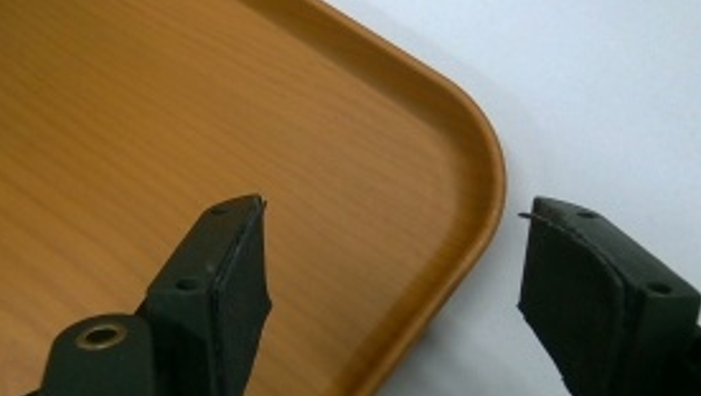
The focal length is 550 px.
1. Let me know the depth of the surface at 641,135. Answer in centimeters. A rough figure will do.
15 centimeters
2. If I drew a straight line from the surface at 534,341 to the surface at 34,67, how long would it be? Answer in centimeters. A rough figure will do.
16 centimeters
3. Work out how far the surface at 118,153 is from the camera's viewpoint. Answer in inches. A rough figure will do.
6 inches
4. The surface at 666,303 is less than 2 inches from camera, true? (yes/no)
no
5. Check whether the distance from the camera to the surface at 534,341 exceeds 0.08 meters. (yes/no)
yes
